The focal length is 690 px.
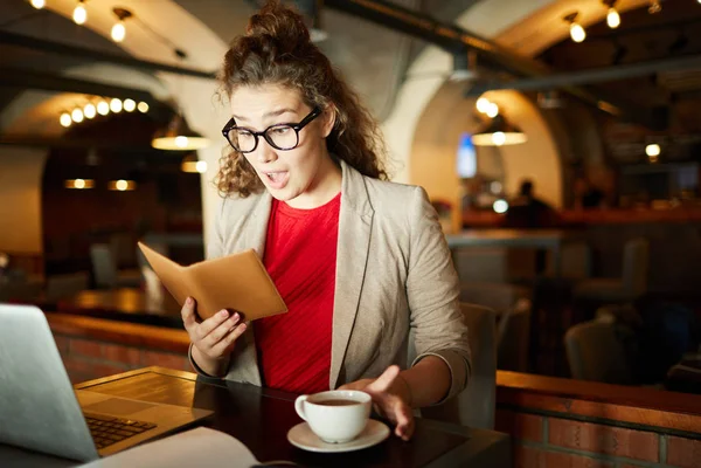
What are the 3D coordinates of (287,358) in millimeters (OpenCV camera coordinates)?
(-142, 284, 1568)

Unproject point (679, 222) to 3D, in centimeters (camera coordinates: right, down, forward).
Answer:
(402, -14, 841)

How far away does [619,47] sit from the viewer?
31.7 ft

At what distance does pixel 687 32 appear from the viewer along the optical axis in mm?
7234

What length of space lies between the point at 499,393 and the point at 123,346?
1844 mm

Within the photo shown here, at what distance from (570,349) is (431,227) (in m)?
1.23

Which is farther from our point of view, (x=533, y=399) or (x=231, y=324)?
(x=533, y=399)

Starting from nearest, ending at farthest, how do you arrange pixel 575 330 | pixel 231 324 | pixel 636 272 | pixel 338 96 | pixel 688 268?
1. pixel 231 324
2. pixel 338 96
3. pixel 575 330
4. pixel 636 272
5. pixel 688 268

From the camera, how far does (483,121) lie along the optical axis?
41.9 feet

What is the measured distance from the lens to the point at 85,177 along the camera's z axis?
1396 cm

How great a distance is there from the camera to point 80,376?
11.2ft

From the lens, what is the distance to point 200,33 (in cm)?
623

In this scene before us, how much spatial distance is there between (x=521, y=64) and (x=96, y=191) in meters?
9.83

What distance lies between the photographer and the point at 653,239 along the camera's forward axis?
27.6 feet

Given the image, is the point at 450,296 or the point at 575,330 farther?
the point at 575,330

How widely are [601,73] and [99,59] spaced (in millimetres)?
4744

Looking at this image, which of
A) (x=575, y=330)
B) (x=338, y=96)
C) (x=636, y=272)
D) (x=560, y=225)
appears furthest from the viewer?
(x=560, y=225)

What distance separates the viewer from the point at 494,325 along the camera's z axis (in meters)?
2.01

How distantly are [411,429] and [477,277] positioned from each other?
196 inches

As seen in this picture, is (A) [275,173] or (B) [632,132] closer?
(A) [275,173]

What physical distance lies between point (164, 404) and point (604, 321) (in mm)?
2111

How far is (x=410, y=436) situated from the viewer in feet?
3.51

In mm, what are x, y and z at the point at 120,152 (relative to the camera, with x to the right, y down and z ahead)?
(-4878, -1725, 14617)
